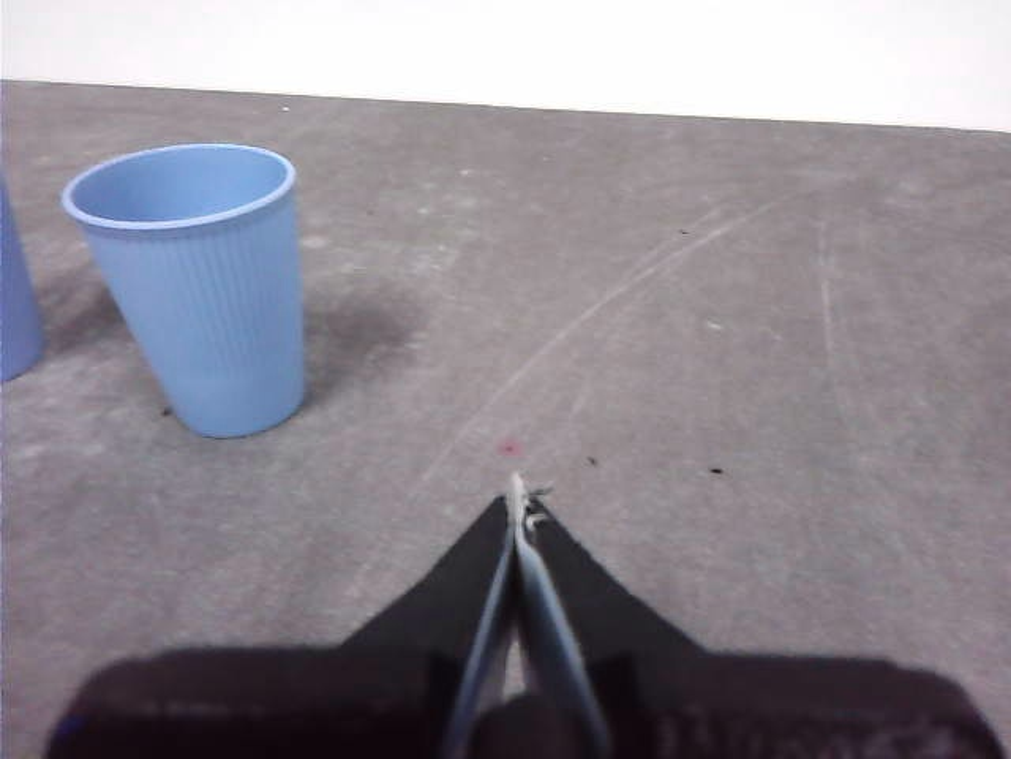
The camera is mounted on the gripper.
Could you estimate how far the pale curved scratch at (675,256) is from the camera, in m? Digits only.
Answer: 0.461
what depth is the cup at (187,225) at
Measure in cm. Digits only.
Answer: 24.4
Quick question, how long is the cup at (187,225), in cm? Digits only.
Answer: 12.1
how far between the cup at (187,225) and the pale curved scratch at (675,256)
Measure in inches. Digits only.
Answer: 12.0
